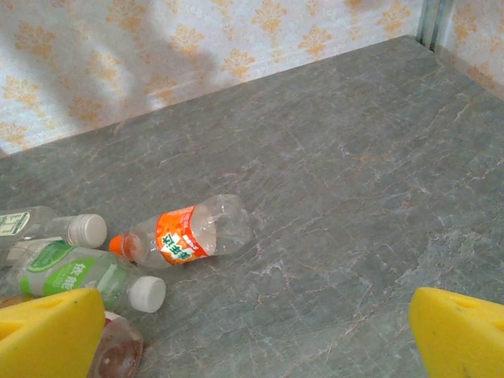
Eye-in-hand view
Give the straight-line distance between the orange-labelled bottle at (189, 234) and the tool tip. Reply in plain English. -> About 8.4 inches from the orange-labelled bottle at (189, 234).
Project the fingertip-to-green-labelled bottle at (75, 272) vector onto the approach axis: how long is it? Reply in plain English. -> 6.2 inches ahead.
Please report the left/right offset of the green-labelled bottle at (75, 272) from the gripper. Reply in plain English. -> Around 6.8 inches left.
